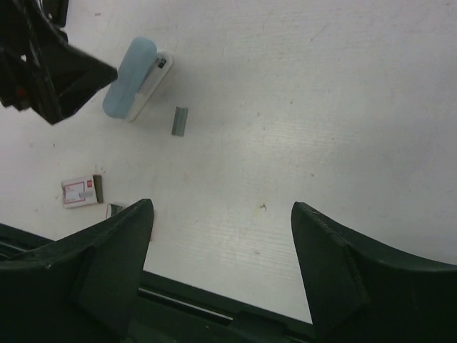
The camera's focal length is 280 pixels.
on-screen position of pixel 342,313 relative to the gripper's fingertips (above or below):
below
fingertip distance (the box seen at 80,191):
31 centimeters
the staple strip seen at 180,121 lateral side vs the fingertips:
left
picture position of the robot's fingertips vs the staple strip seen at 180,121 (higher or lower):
lower
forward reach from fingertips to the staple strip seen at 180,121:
19 centimeters
